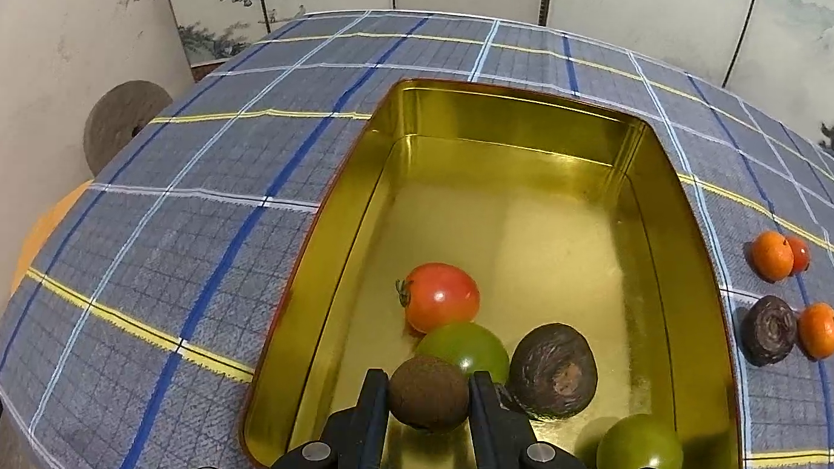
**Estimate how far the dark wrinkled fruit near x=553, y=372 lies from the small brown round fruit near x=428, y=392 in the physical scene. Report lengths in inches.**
I get 2.2 in.

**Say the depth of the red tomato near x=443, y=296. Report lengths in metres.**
Approximately 0.153 m.

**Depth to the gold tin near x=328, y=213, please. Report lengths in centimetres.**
Approximately 15.7 cm.

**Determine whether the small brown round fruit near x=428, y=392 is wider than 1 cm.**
Yes.

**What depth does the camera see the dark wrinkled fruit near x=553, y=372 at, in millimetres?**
135 mm.

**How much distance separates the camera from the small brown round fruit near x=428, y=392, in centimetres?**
The depth is 10.5 cm.

